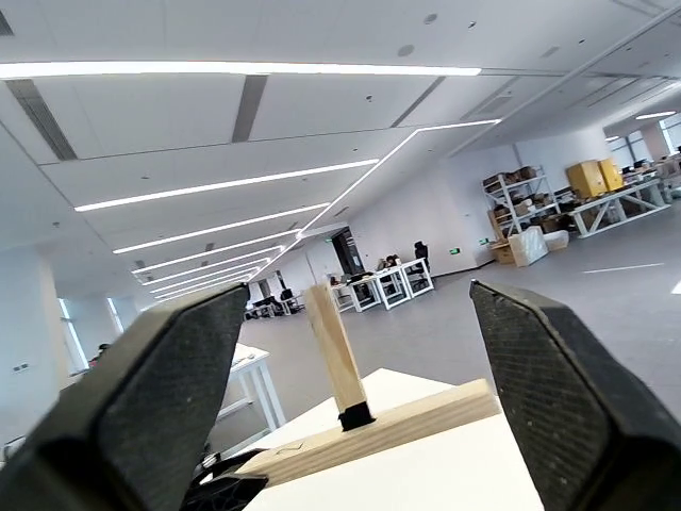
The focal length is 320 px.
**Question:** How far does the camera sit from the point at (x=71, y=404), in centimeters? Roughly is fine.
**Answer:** 6 cm.

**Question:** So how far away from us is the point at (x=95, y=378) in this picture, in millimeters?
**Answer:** 66 mm.

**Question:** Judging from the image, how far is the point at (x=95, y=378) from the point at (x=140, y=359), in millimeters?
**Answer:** 9 mm.

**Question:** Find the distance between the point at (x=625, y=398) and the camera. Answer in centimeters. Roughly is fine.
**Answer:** 6 cm.

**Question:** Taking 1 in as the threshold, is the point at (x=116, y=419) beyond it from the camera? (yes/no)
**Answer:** Yes.

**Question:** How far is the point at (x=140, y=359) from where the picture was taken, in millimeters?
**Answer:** 67 mm.

